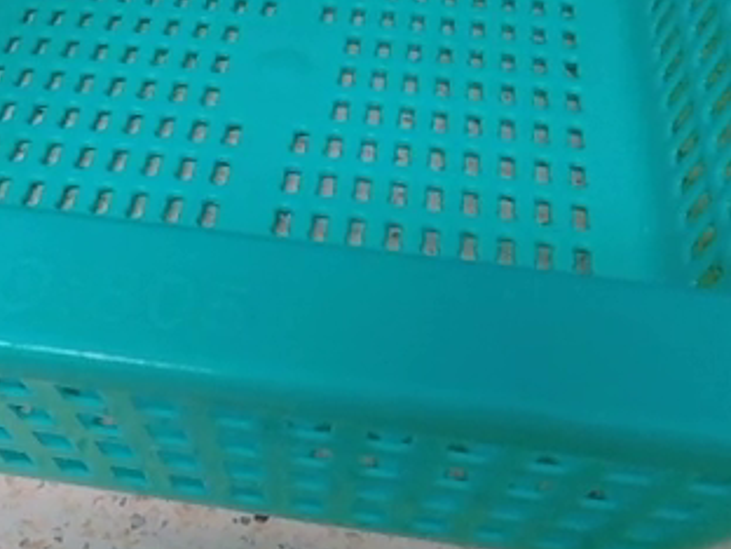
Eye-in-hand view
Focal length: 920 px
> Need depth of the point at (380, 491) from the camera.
About 0.144 meters from the camera.
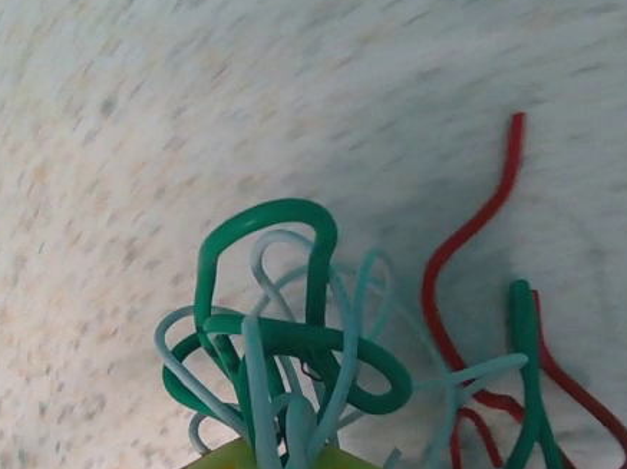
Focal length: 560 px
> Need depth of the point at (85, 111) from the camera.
About 0.143 meters from the camera.
